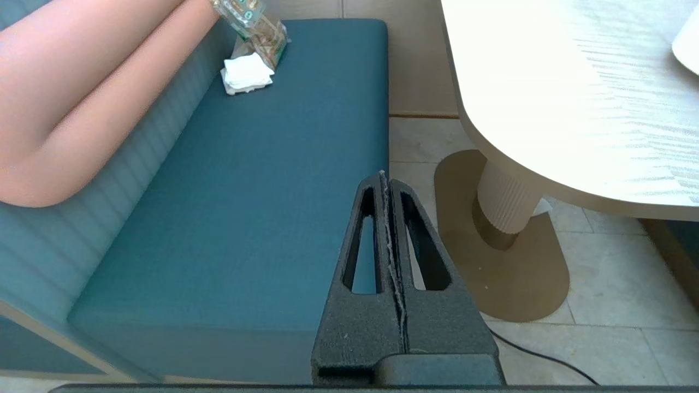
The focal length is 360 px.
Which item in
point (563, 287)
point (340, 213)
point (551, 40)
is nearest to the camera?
point (551, 40)

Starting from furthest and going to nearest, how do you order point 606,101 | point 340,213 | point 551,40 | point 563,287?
point 563,287 → point 340,213 → point 551,40 → point 606,101

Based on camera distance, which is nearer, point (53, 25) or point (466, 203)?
point (53, 25)

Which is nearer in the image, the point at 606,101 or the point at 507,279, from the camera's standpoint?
the point at 606,101

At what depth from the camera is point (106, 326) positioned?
1.765ft

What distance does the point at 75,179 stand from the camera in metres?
0.512

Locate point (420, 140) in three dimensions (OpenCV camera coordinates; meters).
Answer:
(0.301, -0.265, 1.513)

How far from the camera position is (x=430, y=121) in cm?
159.4

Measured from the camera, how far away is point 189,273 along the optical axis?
0.575 metres

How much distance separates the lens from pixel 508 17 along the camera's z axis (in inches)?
23.08

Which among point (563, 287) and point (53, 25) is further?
point (563, 287)

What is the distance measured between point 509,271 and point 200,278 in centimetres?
86.5

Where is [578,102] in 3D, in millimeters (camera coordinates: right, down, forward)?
(272, -119, 420)

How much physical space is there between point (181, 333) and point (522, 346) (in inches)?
33.07

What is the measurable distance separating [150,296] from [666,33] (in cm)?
89.4

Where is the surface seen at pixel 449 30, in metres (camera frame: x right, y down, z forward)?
(0.154, -0.266, 0.550)

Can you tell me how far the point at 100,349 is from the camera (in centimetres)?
60.7

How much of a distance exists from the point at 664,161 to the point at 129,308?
2.302ft

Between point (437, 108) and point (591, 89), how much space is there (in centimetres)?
119.7

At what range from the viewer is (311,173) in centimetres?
73.0

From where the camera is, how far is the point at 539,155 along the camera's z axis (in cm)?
35.8

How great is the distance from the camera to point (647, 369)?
35.80 inches

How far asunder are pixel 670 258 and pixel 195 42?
148.4 centimetres
